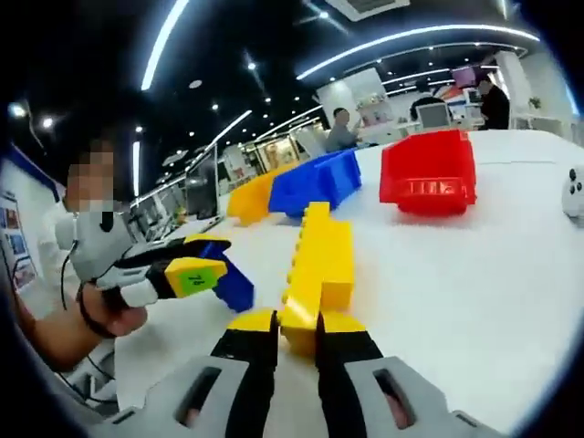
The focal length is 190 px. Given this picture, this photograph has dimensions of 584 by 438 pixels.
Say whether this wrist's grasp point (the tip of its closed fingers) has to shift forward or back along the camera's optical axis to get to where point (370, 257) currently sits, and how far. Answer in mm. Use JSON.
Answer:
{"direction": "forward", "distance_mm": 41}

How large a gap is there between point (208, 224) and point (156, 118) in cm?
360.1

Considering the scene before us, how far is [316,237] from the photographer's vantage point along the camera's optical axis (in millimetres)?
145

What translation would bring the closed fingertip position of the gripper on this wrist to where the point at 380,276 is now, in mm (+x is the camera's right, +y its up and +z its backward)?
(57, 11, -14)

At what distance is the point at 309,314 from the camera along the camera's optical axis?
0.095m

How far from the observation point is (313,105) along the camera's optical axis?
15.633ft

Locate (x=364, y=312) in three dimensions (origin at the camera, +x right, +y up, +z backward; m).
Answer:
(0.047, -0.063, -0.116)

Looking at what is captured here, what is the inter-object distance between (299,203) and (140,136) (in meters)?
4.321

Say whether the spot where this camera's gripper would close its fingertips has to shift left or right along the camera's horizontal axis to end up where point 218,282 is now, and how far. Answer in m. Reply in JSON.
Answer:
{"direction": "left", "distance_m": 0.076}

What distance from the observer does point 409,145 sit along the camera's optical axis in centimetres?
25.2

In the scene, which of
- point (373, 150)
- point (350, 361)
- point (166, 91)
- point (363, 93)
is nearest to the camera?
point (350, 361)

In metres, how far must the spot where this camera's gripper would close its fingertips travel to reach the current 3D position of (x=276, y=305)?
0.044

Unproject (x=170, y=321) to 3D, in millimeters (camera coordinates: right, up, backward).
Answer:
(-154, -124, -175)

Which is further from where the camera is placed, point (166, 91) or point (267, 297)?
point (166, 91)

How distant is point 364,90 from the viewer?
3.058 meters

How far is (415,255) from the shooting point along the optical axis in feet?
0.464

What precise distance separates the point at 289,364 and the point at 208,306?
0.130m

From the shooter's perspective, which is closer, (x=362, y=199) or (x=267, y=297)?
(x=267, y=297)

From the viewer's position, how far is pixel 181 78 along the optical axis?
190.6 centimetres

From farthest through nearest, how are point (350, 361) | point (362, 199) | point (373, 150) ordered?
1. point (373, 150)
2. point (362, 199)
3. point (350, 361)

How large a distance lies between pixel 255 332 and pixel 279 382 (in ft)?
0.161

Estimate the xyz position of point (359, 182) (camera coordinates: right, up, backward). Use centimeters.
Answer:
(12.4, 7.4, -35.5)

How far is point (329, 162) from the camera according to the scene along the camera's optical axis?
0.950ft

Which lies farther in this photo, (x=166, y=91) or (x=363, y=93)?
(x=363, y=93)

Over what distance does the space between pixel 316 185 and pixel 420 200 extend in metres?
0.148

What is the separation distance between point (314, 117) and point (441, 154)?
543.4cm

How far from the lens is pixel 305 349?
9.7 cm
